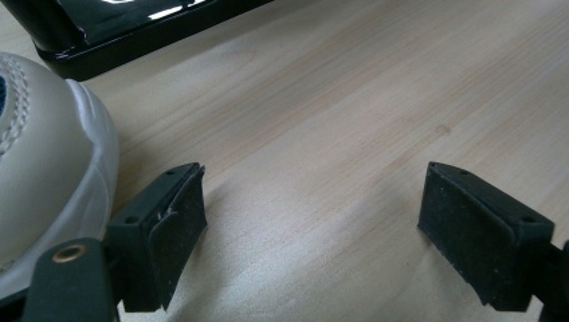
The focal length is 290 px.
In this photo, does point [156, 269] lie less than 27 millimetres from the point the shot was taken from?
no
Camera distance of point [510, 90] (mm)? Roughly is fine.
Depth: 130 millimetres.
Need to know how much deeper point [407, 211] is than point [132, 213]. Answer in mm. Roughly is fine.
41 millimetres farther.
Check: point [357, 121] nearer than 91 millimetres to camera?
no
Please report the distance between the lens and point [163, 176]. Answer in mm. Roughly is fine.
Roughly 82 millimetres from the viewpoint.
Give the 3D distance separating point [132, 213] and point [156, 269]. Answer in mm. Roughly is fine.
13 millimetres or so.
Estimate depth: point [207, 239]. Answer in mm. Roughly is fine.
Around 101 millimetres.
